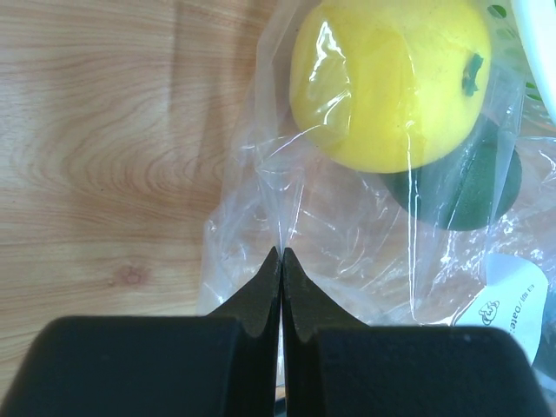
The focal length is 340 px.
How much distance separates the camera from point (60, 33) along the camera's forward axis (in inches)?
4.38

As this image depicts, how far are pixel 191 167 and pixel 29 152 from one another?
0.058 m

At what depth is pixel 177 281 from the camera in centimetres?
16.6

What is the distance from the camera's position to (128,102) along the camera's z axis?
12.8cm

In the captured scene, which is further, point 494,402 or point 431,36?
point 431,36

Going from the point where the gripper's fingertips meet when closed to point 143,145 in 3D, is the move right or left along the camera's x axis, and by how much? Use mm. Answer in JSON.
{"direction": "left", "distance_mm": 56}

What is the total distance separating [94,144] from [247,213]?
0.072 meters

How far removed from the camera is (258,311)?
0.082 meters

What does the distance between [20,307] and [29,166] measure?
5.7 centimetres

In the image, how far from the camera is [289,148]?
16.3cm

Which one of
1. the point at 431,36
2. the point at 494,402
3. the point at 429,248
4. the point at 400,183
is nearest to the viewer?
the point at 494,402

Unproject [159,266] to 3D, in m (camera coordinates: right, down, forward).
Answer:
(-0.058, 0.026, 0.158)

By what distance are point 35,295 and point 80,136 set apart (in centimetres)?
6.6

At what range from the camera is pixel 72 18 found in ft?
0.366

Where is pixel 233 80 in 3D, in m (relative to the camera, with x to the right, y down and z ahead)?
(-0.022, -0.057, 0.148)

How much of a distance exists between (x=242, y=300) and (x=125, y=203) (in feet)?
0.260

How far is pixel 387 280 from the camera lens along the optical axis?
0.737ft

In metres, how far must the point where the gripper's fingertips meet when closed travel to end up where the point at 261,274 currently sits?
0.039

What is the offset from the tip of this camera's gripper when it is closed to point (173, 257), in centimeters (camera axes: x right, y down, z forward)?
(-5.1, 0.2, 1.1)

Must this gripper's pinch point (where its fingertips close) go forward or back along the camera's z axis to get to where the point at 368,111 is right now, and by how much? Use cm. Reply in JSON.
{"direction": "back", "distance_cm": 2.9}

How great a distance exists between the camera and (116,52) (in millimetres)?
121

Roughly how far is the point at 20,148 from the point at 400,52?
0.134 metres

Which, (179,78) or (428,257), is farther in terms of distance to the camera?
(428,257)

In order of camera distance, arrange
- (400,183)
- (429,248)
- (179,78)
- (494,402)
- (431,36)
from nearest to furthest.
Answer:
1. (494,402)
2. (431,36)
3. (179,78)
4. (400,183)
5. (429,248)

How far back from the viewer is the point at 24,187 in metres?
0.120

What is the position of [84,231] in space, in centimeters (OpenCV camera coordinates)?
(-8.0, 0.8, 13.5)
